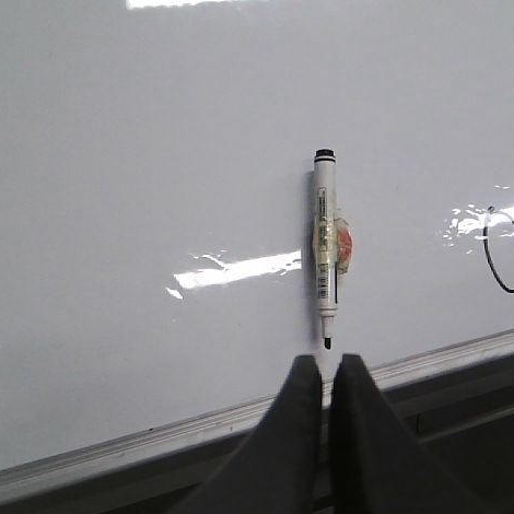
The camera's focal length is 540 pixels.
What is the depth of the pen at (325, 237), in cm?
37.1
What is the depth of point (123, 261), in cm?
34.3
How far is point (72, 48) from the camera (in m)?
0.350
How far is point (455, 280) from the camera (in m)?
0.416
